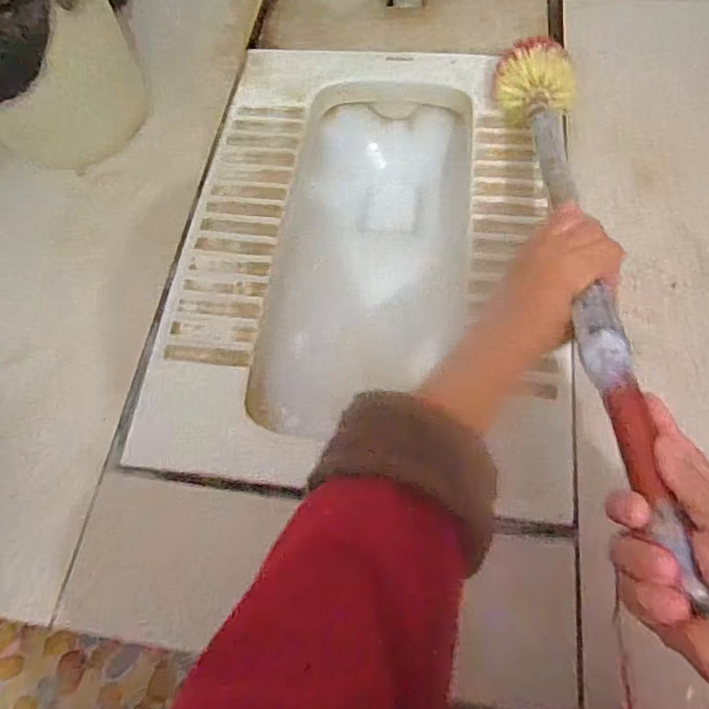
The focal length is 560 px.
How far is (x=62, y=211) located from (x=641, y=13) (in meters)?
0.77

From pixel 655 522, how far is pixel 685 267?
35.2 centimetres

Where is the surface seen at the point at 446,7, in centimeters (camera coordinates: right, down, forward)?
(13.3, -50.8, 74.1)

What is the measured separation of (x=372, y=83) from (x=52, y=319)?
0.48 metres

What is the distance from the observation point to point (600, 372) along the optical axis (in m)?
0.38

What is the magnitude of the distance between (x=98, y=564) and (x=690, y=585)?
457mm

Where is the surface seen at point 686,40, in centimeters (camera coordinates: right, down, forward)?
(42.6, -40.5, 65.4)

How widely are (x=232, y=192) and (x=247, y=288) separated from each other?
5.11 inches

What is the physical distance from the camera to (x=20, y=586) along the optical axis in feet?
1.70

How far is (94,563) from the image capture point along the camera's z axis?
20.79 inches

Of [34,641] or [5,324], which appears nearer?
[5,324]

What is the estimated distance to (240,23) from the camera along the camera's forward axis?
735 mm

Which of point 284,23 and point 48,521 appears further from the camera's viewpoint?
point 284,23

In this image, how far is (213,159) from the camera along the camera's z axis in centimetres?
64.5

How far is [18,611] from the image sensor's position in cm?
51.0

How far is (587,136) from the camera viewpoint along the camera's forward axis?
61.2 cm

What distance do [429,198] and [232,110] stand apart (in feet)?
0.98

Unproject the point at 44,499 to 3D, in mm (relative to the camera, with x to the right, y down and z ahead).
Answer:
(-279, 122, 539)

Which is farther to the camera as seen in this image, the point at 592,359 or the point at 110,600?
the point at 110,600

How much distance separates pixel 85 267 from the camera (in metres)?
0.61

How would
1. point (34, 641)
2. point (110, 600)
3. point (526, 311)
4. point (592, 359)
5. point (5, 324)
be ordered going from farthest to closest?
point (34, 641), point (5, 324), point (110, 600), point (526, 311), point (592, 359)

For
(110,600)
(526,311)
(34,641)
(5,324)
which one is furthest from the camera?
(34,641)

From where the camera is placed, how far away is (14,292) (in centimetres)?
60.8
